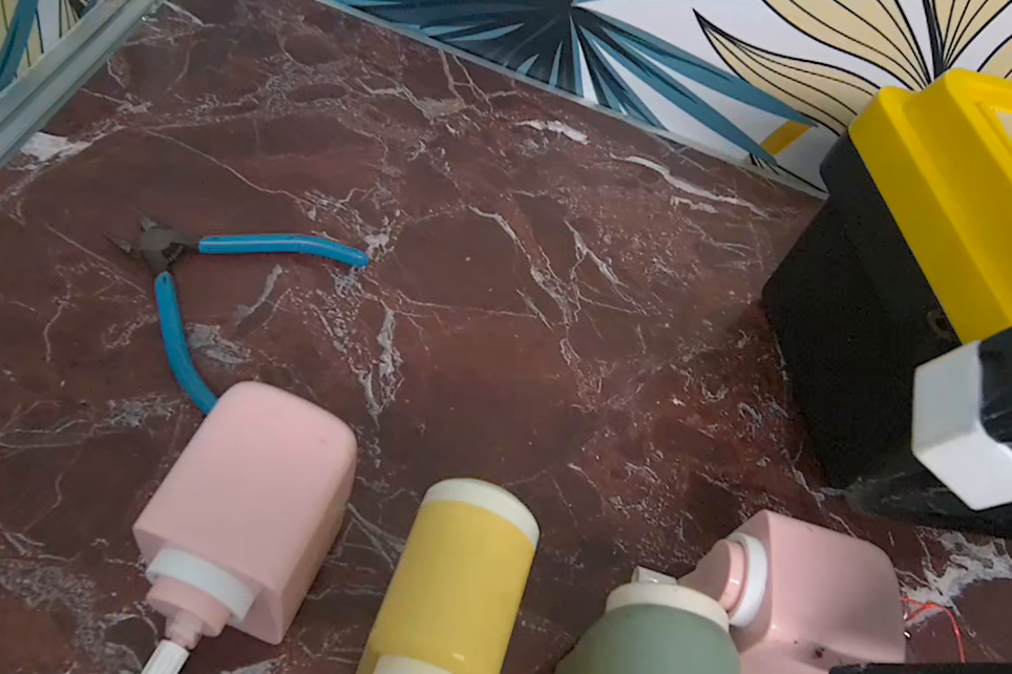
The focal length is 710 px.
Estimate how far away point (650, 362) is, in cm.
43.4
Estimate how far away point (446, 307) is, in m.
0.411
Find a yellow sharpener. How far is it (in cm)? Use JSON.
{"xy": [430, 667], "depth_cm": 22.9}
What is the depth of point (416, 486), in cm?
34.6
